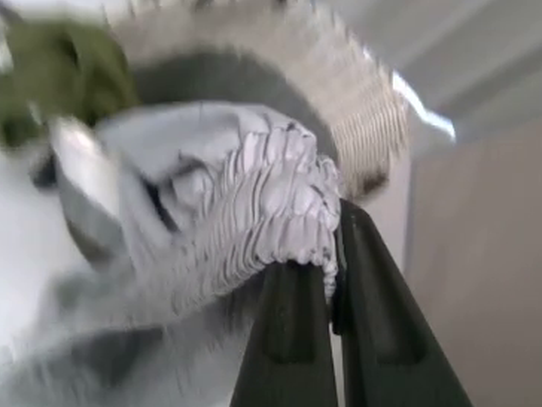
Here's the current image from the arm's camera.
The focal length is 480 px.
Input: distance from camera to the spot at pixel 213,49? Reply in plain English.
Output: That's 77.6 cm.
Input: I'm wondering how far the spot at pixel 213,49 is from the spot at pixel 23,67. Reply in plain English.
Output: I'd say 36.9 cm.
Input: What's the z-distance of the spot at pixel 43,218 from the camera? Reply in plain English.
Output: The camera is 85.3 cm from the spot at pixel 43,218.
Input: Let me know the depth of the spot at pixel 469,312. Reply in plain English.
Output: I'd estimate 108.9 cm.
